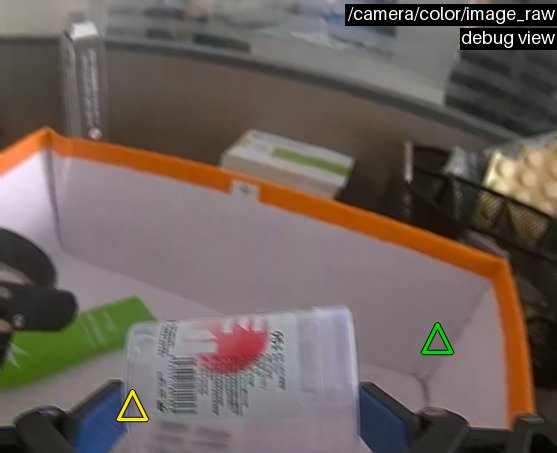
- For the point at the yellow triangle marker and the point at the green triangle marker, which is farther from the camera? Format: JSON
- {"answer": "point at the green triangle marker"}
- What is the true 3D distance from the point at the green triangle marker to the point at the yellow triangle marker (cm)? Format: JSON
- {"answer_cm": 18.0}
